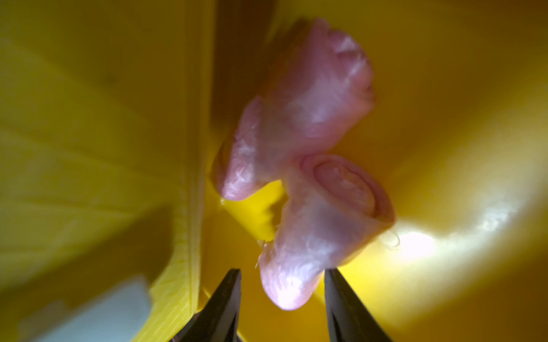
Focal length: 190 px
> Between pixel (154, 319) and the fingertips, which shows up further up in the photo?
the fingertips
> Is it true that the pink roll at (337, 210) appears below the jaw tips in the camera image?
no
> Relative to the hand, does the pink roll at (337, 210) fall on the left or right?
right
